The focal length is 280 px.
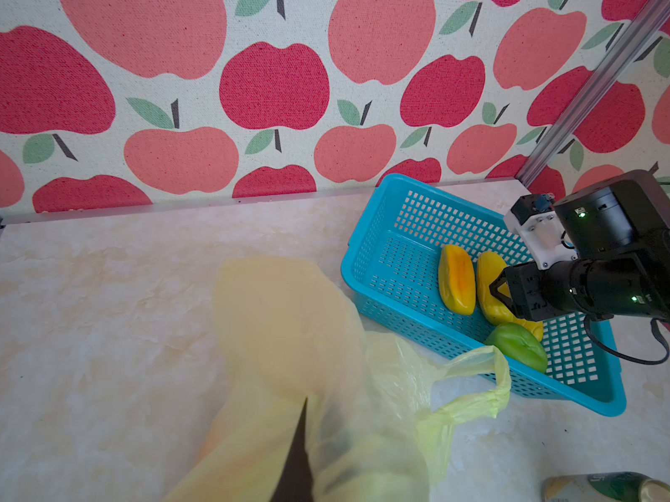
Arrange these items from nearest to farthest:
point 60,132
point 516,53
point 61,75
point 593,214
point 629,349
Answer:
point 593,214
point 61,75
point 60,132
point 629,349
point 516,53

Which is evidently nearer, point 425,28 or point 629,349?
point 425,28

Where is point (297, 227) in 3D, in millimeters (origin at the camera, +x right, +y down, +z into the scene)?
(-74, -44, 545)

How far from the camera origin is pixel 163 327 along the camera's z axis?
0.387 metres

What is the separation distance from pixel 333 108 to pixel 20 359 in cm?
57.2

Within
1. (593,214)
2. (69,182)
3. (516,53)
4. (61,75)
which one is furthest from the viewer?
(516,53)

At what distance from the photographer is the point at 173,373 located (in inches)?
14.06

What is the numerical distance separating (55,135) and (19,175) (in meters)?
0.100

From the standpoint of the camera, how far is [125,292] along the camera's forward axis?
406 millimetres

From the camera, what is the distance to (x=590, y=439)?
0.412 metres

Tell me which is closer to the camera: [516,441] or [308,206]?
[516,441]

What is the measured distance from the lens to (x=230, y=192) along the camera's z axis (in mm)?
576

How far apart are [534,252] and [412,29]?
38.1 cm

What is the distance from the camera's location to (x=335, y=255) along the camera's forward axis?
0.521m

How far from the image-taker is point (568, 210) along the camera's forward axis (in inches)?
11.16

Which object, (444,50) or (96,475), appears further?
(444,50)

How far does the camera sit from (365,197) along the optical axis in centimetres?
63.3

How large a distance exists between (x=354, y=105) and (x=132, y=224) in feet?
1.484

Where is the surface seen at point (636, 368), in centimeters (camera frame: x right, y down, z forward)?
(49.8, 18.1, 49.6)

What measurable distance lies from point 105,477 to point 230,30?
21.05 inches

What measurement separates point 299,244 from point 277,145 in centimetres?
18.7

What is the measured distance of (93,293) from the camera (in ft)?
1.299

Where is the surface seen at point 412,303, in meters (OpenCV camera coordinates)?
(0.131, 0.083, 0.489)
